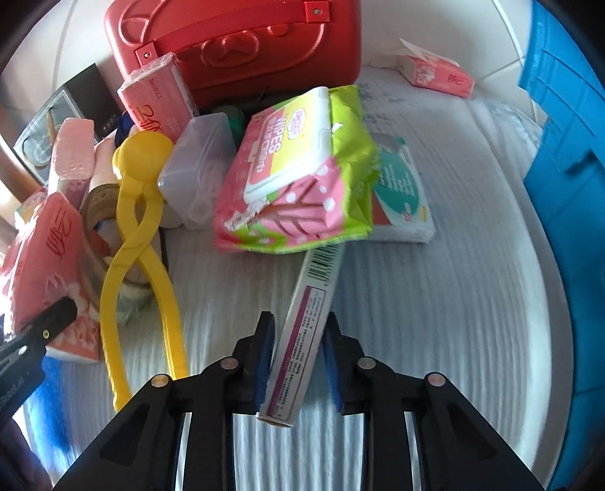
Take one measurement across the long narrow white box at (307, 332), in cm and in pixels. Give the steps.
Real size ≈ 1.8 cm
Endpoints: (283, 326), (321, 337)
Size in pixels = √((321 − 283)² + (337 − 326)²) = 40 px
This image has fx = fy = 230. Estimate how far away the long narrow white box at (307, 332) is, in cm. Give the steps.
Distance = focal length × real size ÷ size in pixels = 230 × 1.8 ÷ 40 = 10.3 cm
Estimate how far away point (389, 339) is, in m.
0.119
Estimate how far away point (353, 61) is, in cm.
18.5
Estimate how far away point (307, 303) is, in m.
0.107
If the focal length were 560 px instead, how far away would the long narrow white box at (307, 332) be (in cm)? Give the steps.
Distance = focal length × real size ÷ size in pixels = 560 × 1.8 ÷ 40 = 25.2 cm
